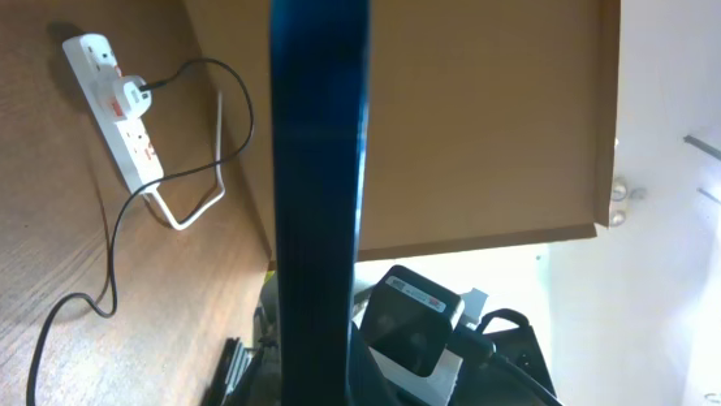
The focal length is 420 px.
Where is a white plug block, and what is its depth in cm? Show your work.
Location: (119, 102)
Opposite edges: (89, 34), (156, 178)
Size in pixels = √((156 - 89)² + (178 - 34)²) = 159 px
Physical size ≈ 19.6 cm
Distance from the camera = focal length × physical size / size in pixels = 420 × 19.6 / 159 = 51.8 cm
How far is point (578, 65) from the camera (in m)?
0.807
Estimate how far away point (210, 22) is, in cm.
86.8
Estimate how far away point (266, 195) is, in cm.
102.9
